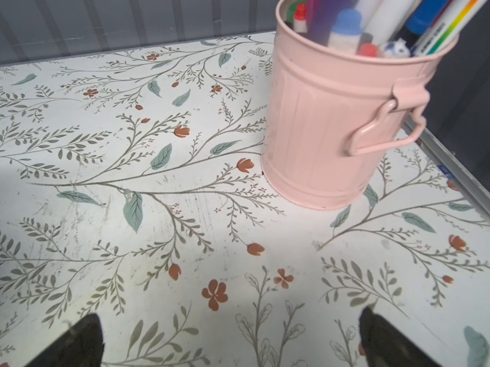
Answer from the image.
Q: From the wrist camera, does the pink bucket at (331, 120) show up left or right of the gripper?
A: Right.
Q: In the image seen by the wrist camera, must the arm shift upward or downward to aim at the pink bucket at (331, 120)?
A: Up.
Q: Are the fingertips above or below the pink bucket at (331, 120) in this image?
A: Below.
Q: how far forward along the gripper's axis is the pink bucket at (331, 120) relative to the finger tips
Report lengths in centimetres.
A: ~8.7 centimetres.
